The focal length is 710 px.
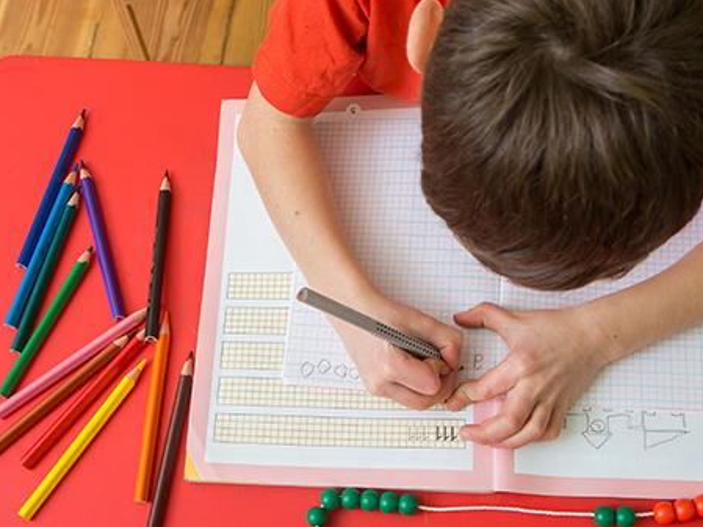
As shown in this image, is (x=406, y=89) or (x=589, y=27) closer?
(x=589, y=27)

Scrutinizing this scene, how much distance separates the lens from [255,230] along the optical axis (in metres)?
0.74

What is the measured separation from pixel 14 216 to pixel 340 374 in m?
0.39

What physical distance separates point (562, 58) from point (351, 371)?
14.9 inches

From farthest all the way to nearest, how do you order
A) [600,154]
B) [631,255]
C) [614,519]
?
[614,519], [631,255], [600,154]

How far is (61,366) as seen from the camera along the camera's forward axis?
2.29ft

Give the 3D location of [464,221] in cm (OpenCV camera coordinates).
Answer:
(7, -3, 45)

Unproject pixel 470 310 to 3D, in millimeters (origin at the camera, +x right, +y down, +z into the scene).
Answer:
(113, 45, 678)

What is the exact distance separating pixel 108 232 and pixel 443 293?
35cm

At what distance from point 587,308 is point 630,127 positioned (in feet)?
1.03

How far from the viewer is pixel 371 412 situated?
0.66m

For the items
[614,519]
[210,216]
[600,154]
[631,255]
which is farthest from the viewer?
[210,216]

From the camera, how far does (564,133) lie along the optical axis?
37 cm

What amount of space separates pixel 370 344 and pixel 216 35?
45.6 inches

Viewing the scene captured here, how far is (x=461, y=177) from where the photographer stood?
0.42 metres

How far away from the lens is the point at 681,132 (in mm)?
384

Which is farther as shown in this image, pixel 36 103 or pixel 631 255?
pixel 36 103

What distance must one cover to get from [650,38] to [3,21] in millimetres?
1613

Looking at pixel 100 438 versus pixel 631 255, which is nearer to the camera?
pixel 631 255

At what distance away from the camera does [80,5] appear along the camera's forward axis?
63.8 inches

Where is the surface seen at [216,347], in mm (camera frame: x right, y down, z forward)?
(-130, 82, 693)

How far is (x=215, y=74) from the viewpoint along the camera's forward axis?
803mm

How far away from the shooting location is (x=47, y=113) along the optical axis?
31.5 inches
